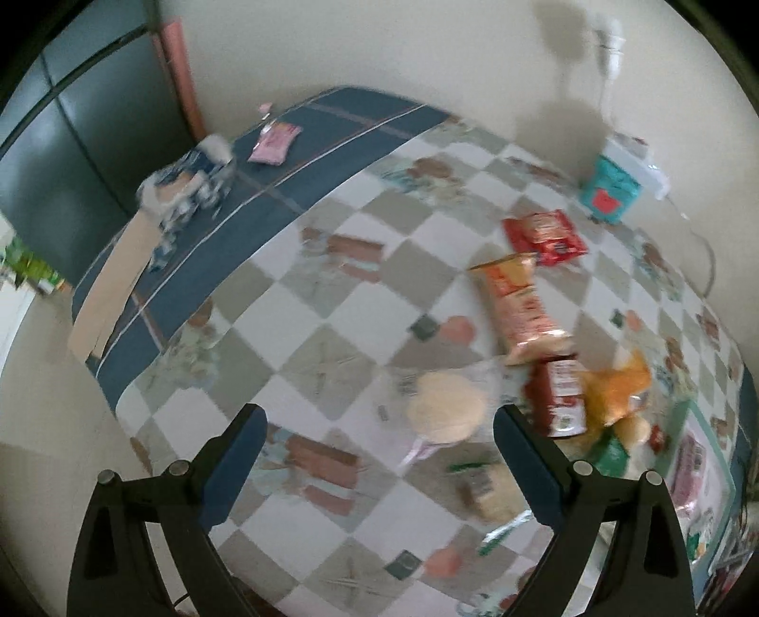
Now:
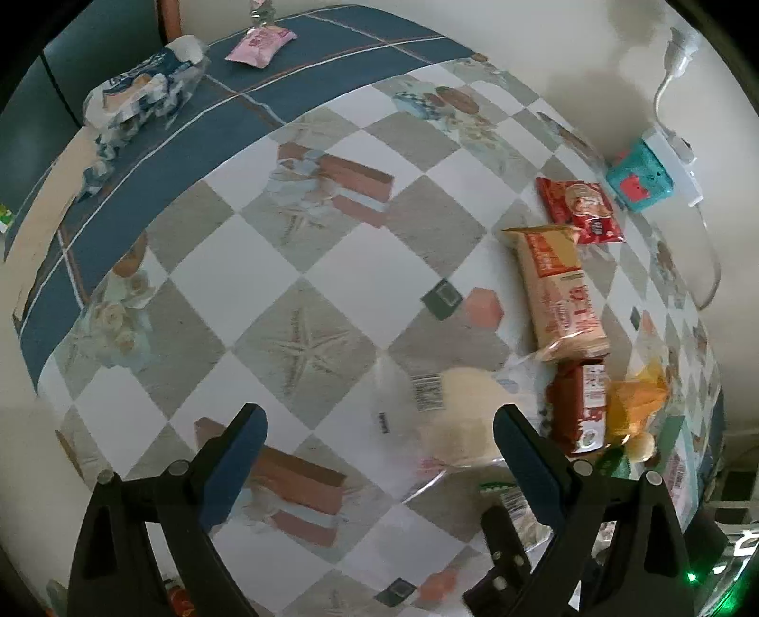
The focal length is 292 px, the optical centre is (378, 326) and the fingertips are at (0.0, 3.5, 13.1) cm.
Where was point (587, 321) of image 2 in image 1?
[541, 325]
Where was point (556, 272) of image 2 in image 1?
[511, 291]
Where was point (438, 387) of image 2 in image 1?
[421, 387]
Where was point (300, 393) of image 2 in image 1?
[326, 398]
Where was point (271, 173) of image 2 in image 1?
[297, 252]
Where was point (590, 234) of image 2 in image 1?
[556, 255]
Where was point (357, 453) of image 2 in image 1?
[367, 438]
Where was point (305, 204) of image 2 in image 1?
[322, 273]
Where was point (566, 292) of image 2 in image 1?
[519, 305]
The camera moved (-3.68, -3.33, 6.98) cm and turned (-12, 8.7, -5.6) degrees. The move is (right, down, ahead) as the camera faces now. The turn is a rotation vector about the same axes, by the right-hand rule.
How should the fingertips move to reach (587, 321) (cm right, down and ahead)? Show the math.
Same point in image 1: (541, 325)
Lens distortion: too large to triangulate
Estimated depth: about 16.2 cm
Right of the camera: about 14.3 cm
Down from the camera: about -0.3 cm
Offset = (right, down, depth) - fingertips = (14.3, -0.3, 16.2) - (0.0, 3.5, 13.1) = (14.3, -3.8, 3.1) cm
Between the fingers? no
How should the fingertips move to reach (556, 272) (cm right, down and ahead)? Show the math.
Same point in image 1: (511, 291)
Lens distortion: too large to triangulate
Estimated depth: about 16.8 cm
Right of the camera: about 12.0 cm
Down from the camera: about -3.6 cm
Offset = (right, down, depth) - fingertips = (12.0, -3.6, 16.8) - (0.0, 3.5, 13.1) = (12.0, -7.1, 3.7) cm
Between the fingers? no
